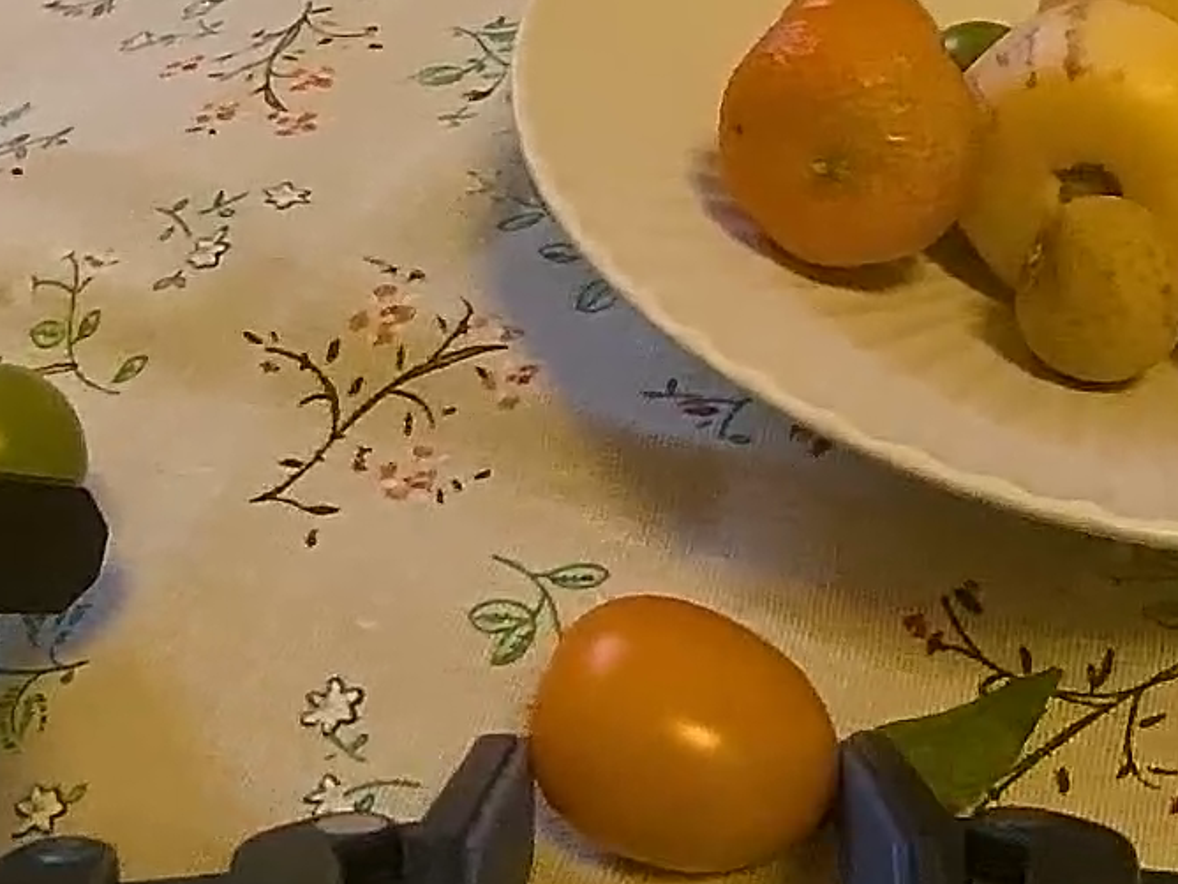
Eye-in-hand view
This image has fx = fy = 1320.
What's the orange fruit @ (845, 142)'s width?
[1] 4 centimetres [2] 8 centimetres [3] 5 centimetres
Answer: 1
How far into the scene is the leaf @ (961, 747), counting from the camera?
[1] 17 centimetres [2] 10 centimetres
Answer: 1
